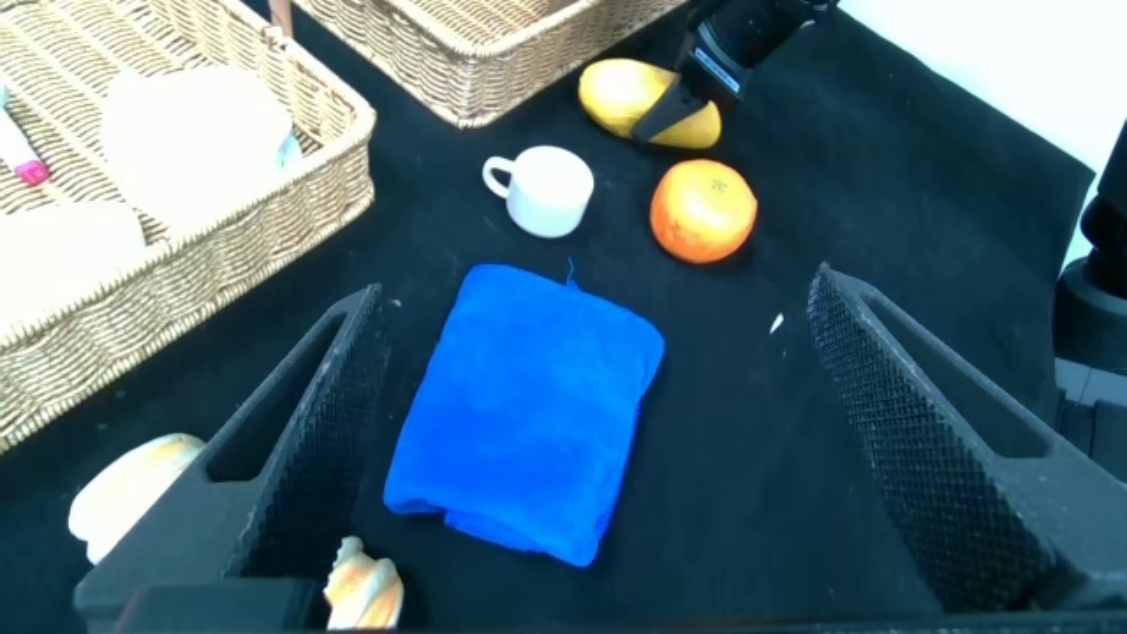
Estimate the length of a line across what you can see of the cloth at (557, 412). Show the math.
Real size ~ 11.8 cm
Endpoints: (426, 369), (633, 437)
Size in pixels = sqrt((633 - 426)**2 + (437 - 369)**2) = 218 px
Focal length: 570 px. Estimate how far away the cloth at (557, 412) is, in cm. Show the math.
Distance = focal length * real size / size in pixels = 570 * 11.8 / 218 = 30.9 cm
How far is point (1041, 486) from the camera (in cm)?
7.3
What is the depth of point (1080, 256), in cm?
53.8
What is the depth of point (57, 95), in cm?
36.7
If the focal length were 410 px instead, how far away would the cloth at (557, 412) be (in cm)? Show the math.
Distance = focal length * real size / size in pixels = 410 * 11.8 / 218 = 22.2 cm
